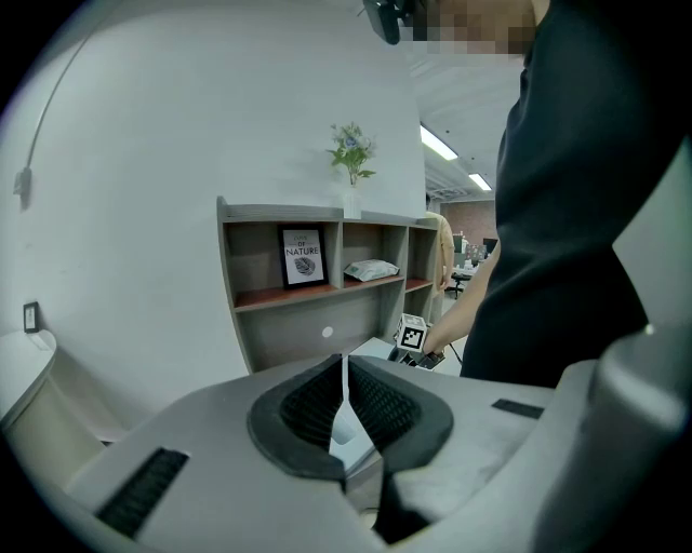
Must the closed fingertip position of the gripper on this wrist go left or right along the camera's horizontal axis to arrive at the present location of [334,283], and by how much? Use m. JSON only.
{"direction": "left", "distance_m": 0.046}

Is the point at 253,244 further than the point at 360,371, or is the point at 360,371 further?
the point at 253,244

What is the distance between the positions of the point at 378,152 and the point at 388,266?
0.52 meters

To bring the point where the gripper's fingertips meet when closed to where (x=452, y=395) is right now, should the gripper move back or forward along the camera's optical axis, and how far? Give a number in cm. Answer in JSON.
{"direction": "back", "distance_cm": 5.7}

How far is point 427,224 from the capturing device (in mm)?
771

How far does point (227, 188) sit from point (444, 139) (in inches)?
129.96

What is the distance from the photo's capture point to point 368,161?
0.60m

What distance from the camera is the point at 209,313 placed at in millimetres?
406

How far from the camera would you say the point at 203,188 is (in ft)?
1.11

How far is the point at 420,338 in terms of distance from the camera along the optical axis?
1.259 ft

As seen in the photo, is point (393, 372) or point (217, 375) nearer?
point (393, 372)

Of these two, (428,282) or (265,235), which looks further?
(428,282)

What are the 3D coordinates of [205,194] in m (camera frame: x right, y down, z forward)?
(-0.396, -0.233, 0.347)

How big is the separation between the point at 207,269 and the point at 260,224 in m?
0.21

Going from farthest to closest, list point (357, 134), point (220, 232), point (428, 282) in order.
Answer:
point (428, 282), point (357, 134), point (220, 232)

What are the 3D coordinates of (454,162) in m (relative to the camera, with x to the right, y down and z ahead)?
(2.133, -2.266, 2.471)

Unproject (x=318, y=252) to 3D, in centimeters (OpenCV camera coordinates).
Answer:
(-9.5, -8.6, 54.8)

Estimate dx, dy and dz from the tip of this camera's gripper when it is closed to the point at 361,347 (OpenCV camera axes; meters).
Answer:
(0.064, 0.278, 0.622)

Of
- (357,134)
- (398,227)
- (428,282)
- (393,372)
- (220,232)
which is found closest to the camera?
(393,372)

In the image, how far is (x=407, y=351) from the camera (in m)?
0.39

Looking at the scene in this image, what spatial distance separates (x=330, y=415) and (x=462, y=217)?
252.96 inches

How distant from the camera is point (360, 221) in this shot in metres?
0.49

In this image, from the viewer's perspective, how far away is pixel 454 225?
16.254 feet

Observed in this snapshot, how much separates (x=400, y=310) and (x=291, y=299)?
49.1cm

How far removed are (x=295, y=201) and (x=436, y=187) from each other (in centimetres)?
514.2

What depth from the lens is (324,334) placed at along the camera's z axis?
66.0 cm

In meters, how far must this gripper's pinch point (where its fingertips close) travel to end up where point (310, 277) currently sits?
0.45
